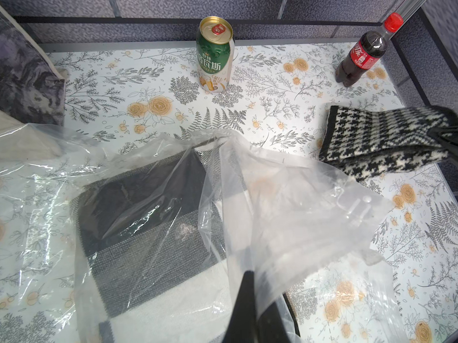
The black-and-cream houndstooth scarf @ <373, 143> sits 36 cm from the camera.
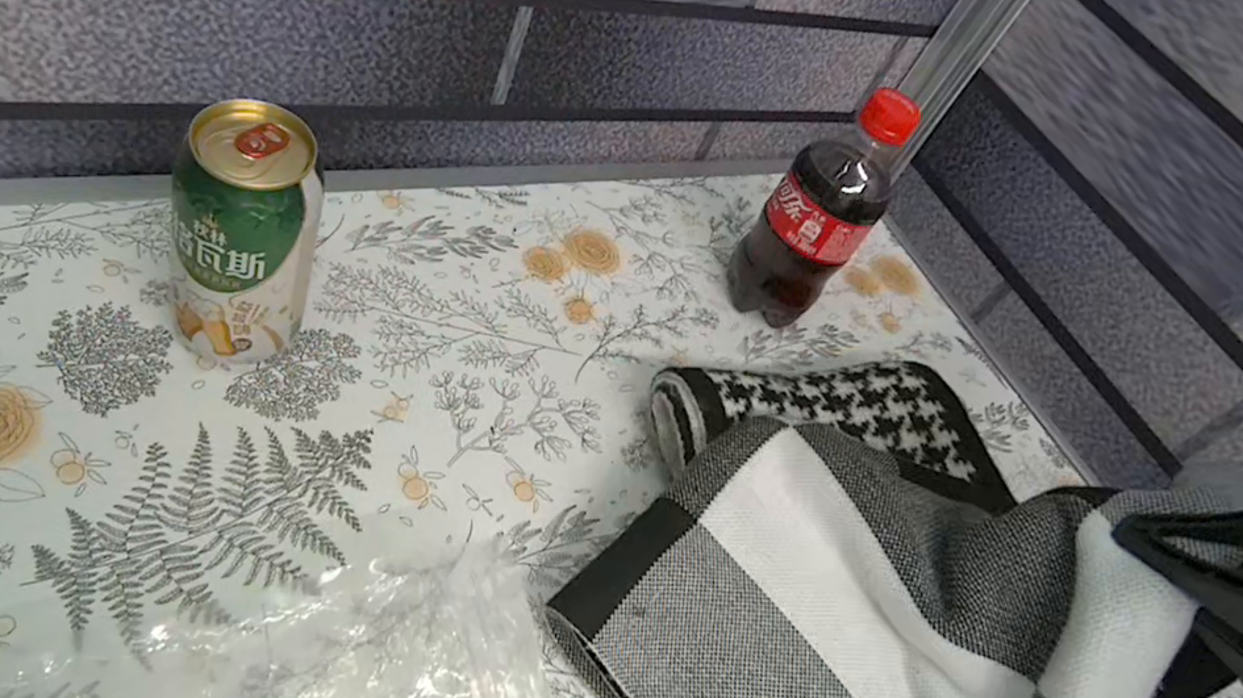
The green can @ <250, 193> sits 37 cm from the camera.
